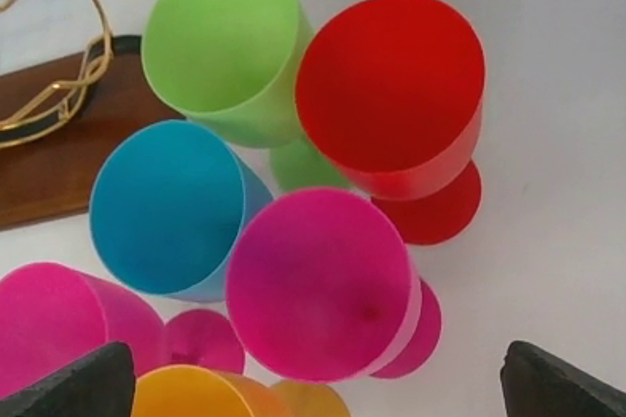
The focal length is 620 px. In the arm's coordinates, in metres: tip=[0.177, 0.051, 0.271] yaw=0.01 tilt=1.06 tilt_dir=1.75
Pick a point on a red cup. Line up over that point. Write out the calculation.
Red cup: at (391, 75)
Where the gripper would land: (397, 357)
Error right in the image ≈ -0.004 m
Error up in the image ≈ 0.132 m
Image right, in the arm's axes = (cos(yaw), sin(yaw)) = (cos(0.01), sin(0.01)) = (1.000, 0.010)
Image up, in the arm's axes = (-sin(yaw), cos(yaw)) = (-0.010, 1.000)
Move = error right × image right + error up × image up = -0.004 × (1.000, 0.010) + 0.132 × (-0.010, 1.000) = (-0.005, 0.132) m
New position = tip + move = (0.177, 0.051) + (-0.005, 0.132) = (0.172, 0.183) m
Length of the move = √((-0.005)² + 0.132²) = 0.132 m
Lined up to begin with (within 0.02 m)? 0.132 ≥ 0.02, so no
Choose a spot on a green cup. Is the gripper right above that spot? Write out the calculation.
Green cup: at (228, 31)
Where the gripper would land: (397, 357)
Error right in the image ≈ -0.093 m
Error up in the image ≈ 0.176 m
Image right, in the arm's axes = (cos(yaw), sin(yaw)) = (cos(0.01), sin(0.01)) = (1.000, 0.010)
Image up, in the arm's axes = (-sin(yaw), cos(yaw)) = (-0.010, 1.000)
Move = error right × image right + error up × image up = -0.093 × (1.000, 0.010) + 0.176 × (-0.010, 1.000) = (-0.095, 0.175) m
New position = tip + move = (0.177, 0.051) + (-0.095, 0.175) = (0.082, 0.226) m
Length of the move = √((-0.095)² + 0.175²) = 0.199 m
Lined up (within 0.02 m)? 0.199 ≥ 0.02, so no
